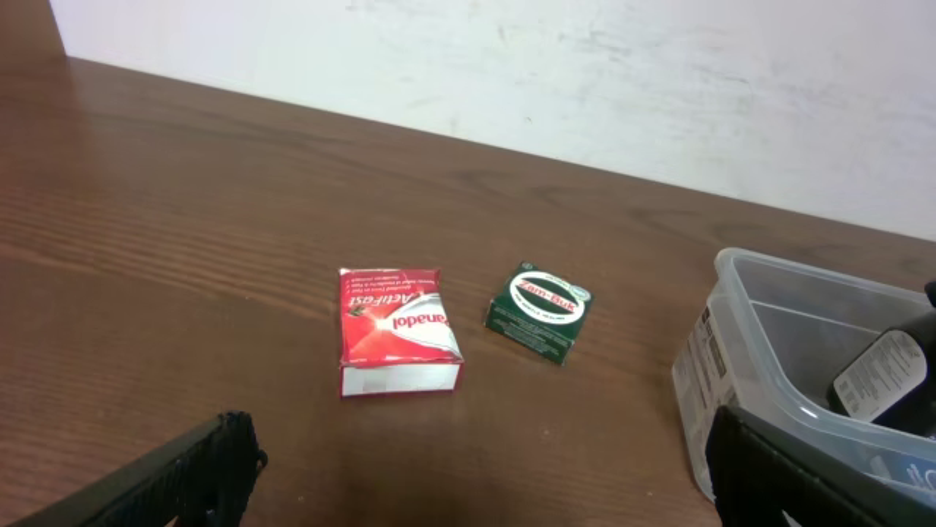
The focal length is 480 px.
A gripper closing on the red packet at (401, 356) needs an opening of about 0.063 meters.
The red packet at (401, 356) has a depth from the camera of 0.267 meters.
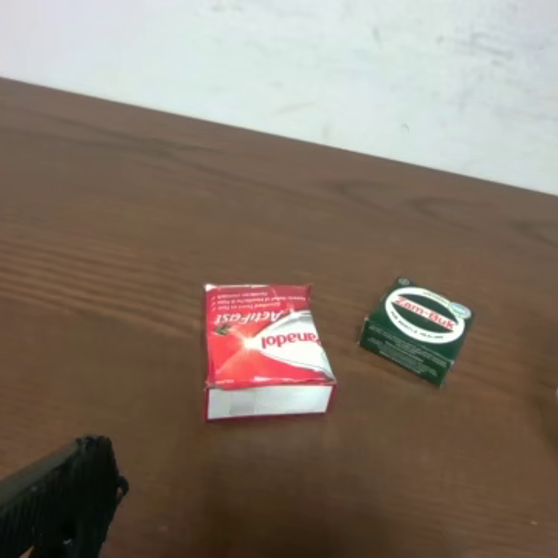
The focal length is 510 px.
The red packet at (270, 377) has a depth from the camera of 0.267 meters.
